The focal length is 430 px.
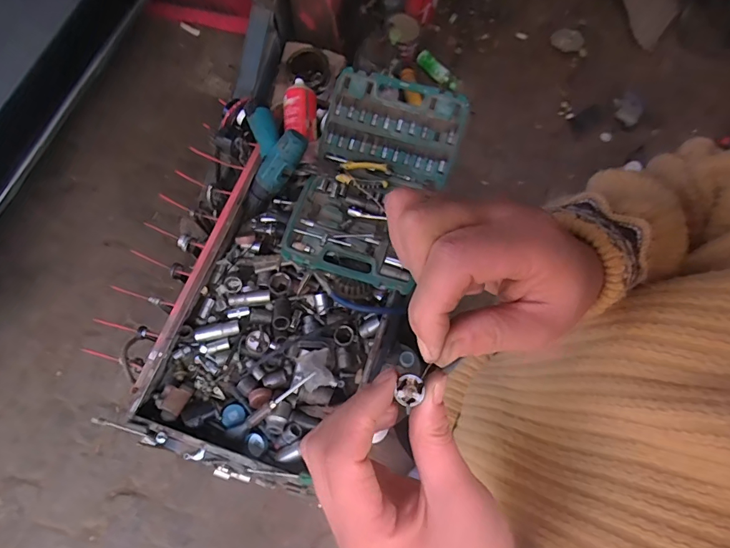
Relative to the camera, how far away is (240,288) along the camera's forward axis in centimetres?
76.9

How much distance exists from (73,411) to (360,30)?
163.0 centimetres

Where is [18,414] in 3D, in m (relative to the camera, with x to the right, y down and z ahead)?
(-1.045, 0.423, 1.291)

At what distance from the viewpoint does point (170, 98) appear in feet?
4.98

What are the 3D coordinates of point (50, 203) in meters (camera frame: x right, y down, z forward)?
(-1.066, -0.238, 1.449)

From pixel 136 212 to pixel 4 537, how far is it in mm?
1045

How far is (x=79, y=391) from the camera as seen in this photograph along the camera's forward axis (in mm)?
1339

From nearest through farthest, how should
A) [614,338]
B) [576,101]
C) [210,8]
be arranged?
[614,338]
[210,8]
[576,101]

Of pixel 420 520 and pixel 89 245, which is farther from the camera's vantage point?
pixel 89 245

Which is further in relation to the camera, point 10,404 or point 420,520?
point 10,404

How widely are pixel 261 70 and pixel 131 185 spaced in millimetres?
614

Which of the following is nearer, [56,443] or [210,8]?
[56,443]

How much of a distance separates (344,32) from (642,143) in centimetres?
134.1

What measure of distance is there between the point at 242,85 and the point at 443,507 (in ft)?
5.27

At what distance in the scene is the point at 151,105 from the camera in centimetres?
149.4

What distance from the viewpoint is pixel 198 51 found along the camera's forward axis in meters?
1.67

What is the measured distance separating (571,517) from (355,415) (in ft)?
0.44

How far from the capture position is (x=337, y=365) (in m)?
0.75

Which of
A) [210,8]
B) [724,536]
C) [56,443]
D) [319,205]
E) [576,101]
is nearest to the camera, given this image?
[724,536]

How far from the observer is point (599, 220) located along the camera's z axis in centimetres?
23.7

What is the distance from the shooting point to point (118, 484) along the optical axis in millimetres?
1274

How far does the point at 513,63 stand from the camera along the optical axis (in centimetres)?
180.8

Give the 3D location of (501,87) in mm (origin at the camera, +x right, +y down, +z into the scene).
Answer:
(576, -785, 1799)
